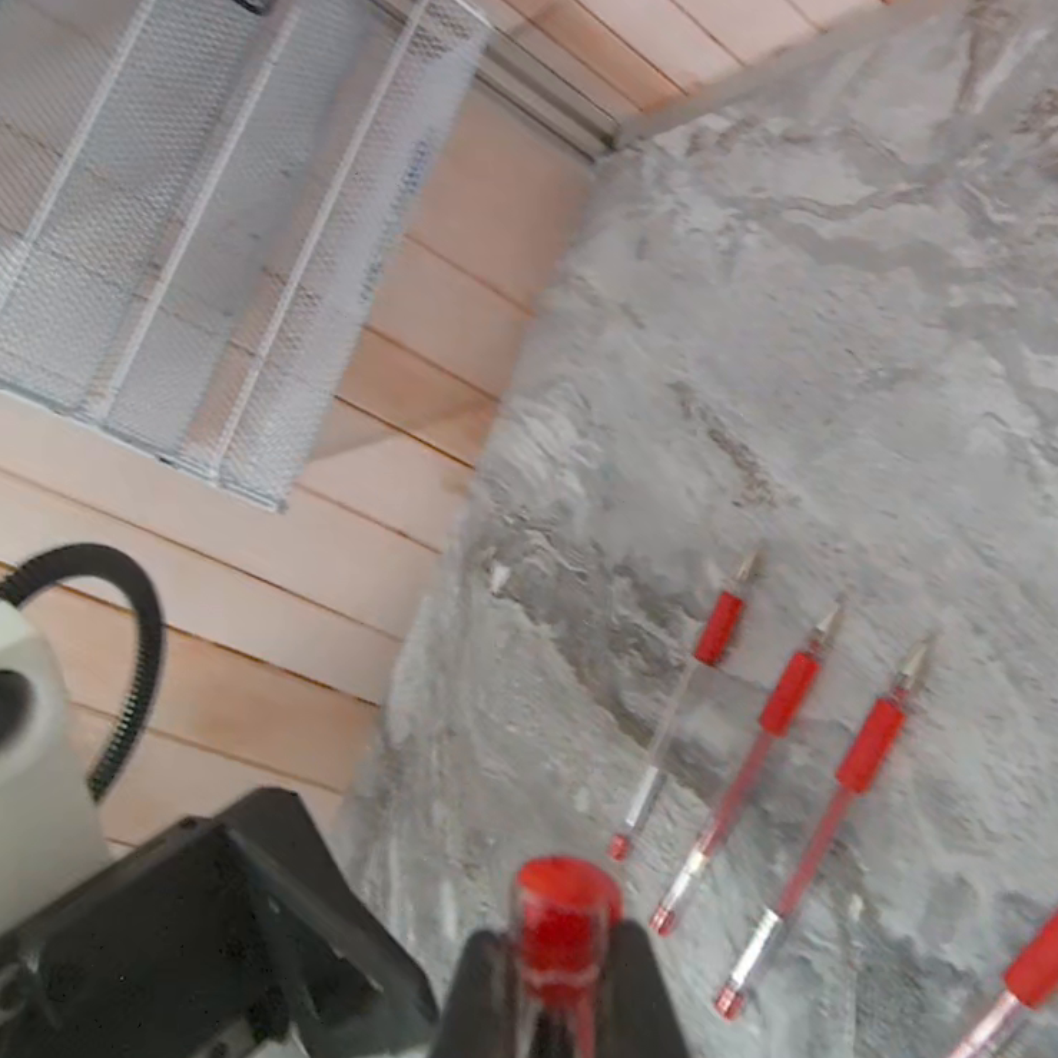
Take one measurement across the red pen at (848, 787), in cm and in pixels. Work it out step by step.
Real size ≈ 13.9 cm
Edges: (724, 1016), (928, 640)
Size in pixels = √((928 − 724)² + (1016 − 640)²) = 428 px
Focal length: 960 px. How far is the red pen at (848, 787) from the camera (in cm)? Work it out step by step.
Depth = focal length × real size / size in pixels = 960 × 13.9 / 428 = 31.2 cm
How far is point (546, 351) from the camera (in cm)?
69.2
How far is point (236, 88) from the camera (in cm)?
62.3
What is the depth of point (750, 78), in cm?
59.3
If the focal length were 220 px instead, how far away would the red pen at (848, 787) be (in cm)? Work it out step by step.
Depth = focal length × real size / size in pixels = 220 × 13.9 / 428 = 7.1 cm
